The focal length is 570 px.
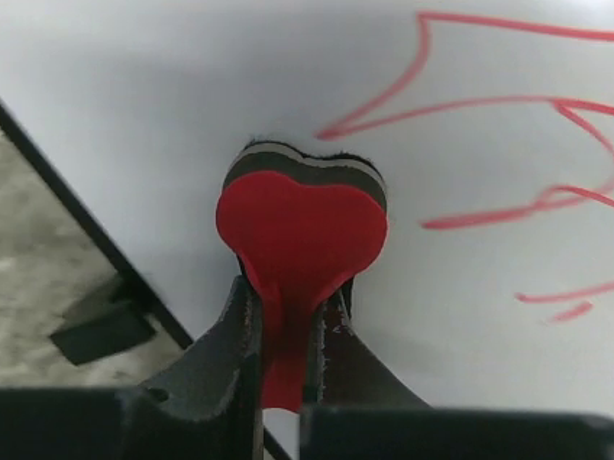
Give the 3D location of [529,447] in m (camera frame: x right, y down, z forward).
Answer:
(0.014, 0.014, 0.036)

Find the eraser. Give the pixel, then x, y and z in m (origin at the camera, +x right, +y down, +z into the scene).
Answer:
[301, 223], at (-0.001, -0.001, 0.123)

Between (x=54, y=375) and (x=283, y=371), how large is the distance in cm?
9.2

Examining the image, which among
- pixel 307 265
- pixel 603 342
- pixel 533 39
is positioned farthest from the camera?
pixel 603 342

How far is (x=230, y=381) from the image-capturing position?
3.27 inches

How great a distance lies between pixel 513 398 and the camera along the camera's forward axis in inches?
7.29

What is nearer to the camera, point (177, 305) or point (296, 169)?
point (296, 169)

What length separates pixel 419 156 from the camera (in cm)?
15.8

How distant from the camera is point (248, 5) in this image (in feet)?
0.479

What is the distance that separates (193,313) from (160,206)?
0.035m

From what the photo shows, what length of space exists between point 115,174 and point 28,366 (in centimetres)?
6.9

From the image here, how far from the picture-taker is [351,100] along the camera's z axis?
0.153m

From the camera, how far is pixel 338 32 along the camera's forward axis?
14.7cm

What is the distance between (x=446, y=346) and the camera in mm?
179

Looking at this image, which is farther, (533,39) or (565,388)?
(565,388)

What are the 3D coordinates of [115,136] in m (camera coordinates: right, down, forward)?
(-0.055, -0.027, 0.164)

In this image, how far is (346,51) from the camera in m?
0.149

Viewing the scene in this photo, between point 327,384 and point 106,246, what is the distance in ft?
0.377
